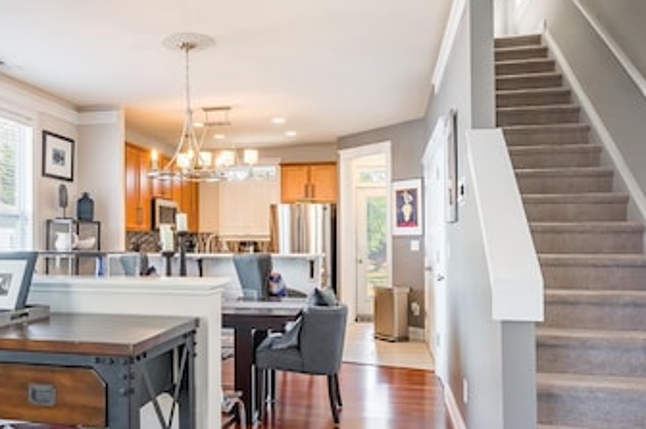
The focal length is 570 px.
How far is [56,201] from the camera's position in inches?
215

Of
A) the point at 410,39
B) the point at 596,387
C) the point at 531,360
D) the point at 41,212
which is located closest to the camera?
the point at 531,360

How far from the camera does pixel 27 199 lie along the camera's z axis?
505cm

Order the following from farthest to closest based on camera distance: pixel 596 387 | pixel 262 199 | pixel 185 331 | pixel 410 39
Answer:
pixel 262 199, pixel 410 39, pixel 596 387, pixel 185 331

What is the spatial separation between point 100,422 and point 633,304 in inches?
106

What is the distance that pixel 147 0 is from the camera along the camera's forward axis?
3396mm

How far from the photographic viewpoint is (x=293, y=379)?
196 inches

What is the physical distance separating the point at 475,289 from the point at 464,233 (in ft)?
1.55

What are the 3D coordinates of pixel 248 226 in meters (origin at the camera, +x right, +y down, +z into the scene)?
(-1.18, 0.19, 8.83)

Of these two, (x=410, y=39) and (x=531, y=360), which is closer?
(x=531, y=360)

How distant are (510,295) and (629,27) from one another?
2.37m

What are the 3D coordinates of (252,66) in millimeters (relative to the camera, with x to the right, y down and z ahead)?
(-604, -1211, 4811)

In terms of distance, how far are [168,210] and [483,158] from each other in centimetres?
528

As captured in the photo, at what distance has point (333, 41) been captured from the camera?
4342 mm

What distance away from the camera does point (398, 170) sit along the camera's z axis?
24.3 ft

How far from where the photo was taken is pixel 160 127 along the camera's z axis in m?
6.92

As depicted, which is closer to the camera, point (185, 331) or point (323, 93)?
point (185, 331)

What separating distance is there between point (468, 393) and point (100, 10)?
3.10 m

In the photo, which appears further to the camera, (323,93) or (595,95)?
(323,93)

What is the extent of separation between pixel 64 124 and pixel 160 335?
475 centimetres

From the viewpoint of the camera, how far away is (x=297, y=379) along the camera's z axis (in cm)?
499

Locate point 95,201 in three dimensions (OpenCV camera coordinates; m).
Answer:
(-2.45, -0.15, 5.88)

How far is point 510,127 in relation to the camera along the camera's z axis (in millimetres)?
4346
